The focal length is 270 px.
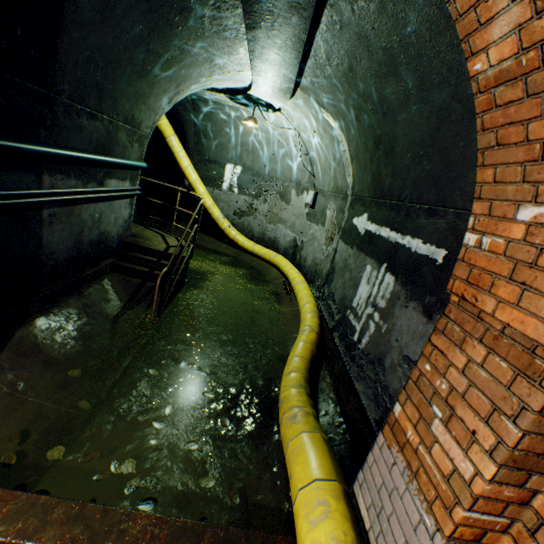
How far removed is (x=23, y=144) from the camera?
2.80 m

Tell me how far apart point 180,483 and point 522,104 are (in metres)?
3.73

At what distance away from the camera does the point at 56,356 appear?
11.3 ft

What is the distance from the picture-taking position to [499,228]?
1295 millimetres

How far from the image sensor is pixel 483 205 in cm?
139

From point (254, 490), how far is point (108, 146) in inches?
203

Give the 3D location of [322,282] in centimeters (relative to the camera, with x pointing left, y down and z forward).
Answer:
(-123, 26, 661)

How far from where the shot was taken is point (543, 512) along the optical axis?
1160 millimetres

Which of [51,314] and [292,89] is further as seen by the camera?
[292,89]

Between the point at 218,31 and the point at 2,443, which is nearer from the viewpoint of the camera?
the point at 2,443

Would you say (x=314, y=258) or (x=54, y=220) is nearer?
(x=54, y=220)

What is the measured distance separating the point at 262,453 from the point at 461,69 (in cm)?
410

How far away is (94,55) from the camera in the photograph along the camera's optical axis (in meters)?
3.18

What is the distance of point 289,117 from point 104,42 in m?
4.81

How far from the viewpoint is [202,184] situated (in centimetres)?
944

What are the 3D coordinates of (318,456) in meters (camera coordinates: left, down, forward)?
(-0.37, 1.47, 2.17)

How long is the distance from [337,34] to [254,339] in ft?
15.5

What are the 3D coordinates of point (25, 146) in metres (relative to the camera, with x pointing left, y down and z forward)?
(2.55, -1.29, 2.81)

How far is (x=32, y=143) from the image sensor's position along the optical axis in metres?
2.92

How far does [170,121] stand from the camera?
12398mm

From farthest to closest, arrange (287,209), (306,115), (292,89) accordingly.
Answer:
(287,209), (306,115), (292,89)

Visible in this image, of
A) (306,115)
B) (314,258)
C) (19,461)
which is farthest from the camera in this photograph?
(314,258)

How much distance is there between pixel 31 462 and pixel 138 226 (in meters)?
5.85
